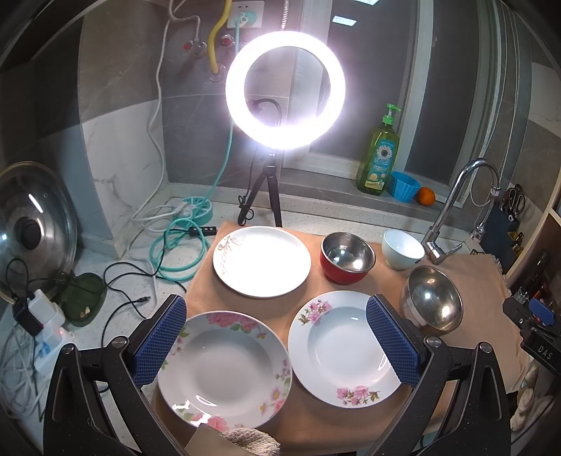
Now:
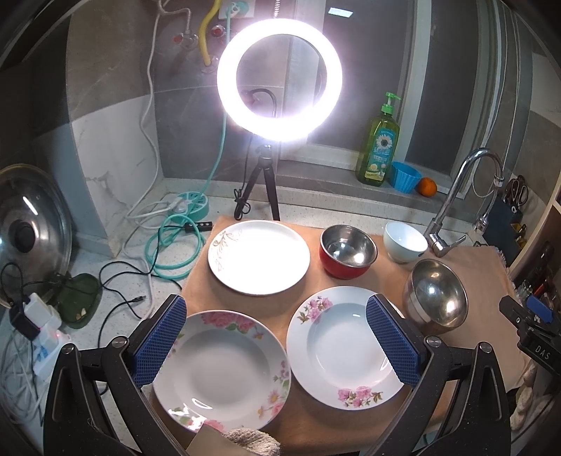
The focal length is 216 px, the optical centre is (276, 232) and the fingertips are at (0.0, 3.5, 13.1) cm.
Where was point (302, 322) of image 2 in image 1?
[303, 324]
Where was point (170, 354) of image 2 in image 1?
[175, 352]
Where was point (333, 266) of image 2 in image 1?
[333, 271]
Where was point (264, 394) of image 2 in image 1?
[266, 391]
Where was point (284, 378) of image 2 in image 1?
[285, 376]
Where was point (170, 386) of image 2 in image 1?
[175, 382]
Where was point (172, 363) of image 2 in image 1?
[177, 361]
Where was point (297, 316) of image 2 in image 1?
[298, 318]
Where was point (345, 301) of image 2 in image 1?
[344, 304]
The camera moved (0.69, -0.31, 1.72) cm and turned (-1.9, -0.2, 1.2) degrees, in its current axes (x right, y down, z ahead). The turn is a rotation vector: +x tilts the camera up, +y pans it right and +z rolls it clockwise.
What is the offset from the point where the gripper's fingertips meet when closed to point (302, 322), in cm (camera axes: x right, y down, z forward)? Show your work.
In image 1: (303, 324)
Lens distortion: small
Without the rotation = (303, 324) rotated by (1.9, 0.2, -1.2) degrees = (305, 315)
Parallax in y = 315 - 322 = -7 px, too small to triangulate
Depth ≈ 28.9 cm
Right of the camera ≈ 3.6 cm
Down from the camera ≈ 12.8 cm
From the fingertips = (right, down, depth) - fingertips = (3.6, 12.8, 28.9) - (0.0, 3.5, 13.1) = (3.6, 9.3, 15.8) cm
Between the fingers? no
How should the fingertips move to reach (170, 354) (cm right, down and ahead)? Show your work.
In image 1: (175, 352)
Lens distortion: too large to triangulate
Depth ≈ 23.0 cm
Right of the camera ≈ -14.2 cm
Down from the camera ≈ 16.3 cm
From the fingertips = (right, down, depth) - fingertips = (-14.2, 16.3, 23.0) - (0.0, 3.5, 13.1) = (-14.2, 12.8, 9.9) cm
Between the fingers? no
